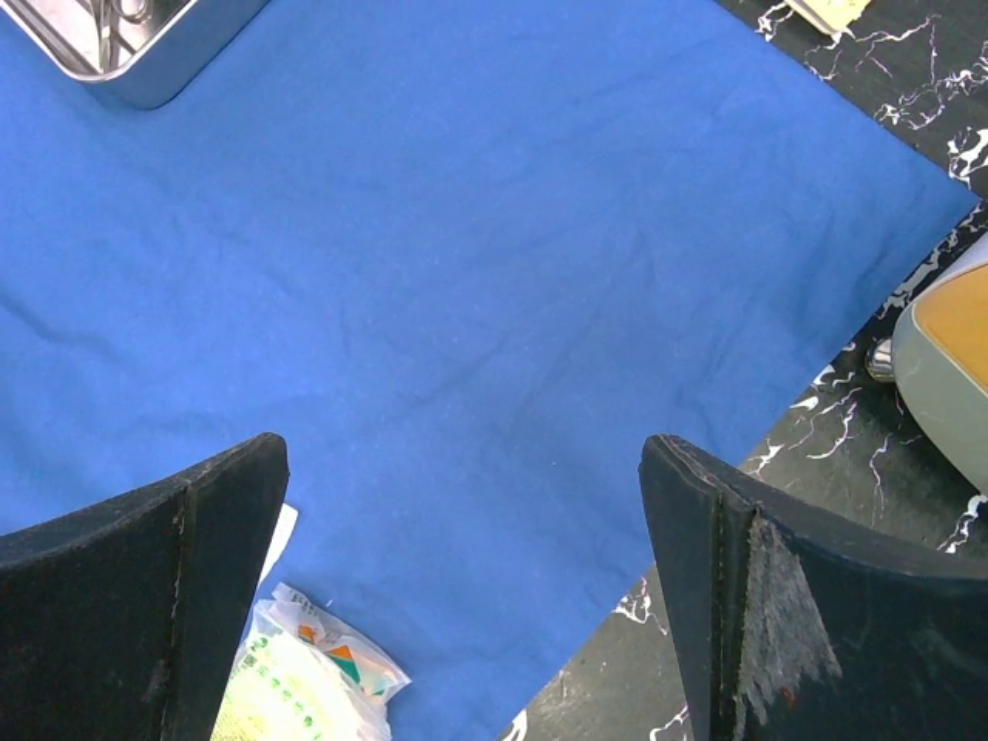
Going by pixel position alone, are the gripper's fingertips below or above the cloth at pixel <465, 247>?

Below

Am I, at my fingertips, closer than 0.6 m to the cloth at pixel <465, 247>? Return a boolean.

True

